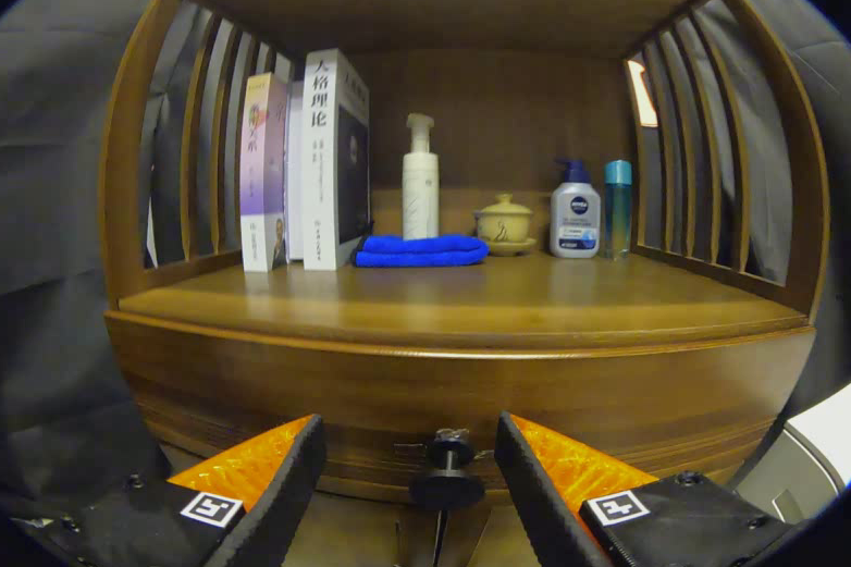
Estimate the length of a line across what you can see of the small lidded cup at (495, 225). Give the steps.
Actual span: about 6.8 cm
Edge pixels: (476, 228), (531, 221)
Span in pixels = sqrt((531 - 476)^2 + (228 - 221)^2) = 55 px
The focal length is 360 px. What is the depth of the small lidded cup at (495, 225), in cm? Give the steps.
Depth = focal length * actual span / span in pixels = 360 * 6.8 / 55 = 44.5 cm
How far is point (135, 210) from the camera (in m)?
0.22
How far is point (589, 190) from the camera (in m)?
0.39
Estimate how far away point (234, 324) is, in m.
0.18
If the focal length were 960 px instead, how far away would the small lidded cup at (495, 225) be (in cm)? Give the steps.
Depth = focal length * actual span / span in pixels = 960 * 6.8 / 55 = 118.7 cm
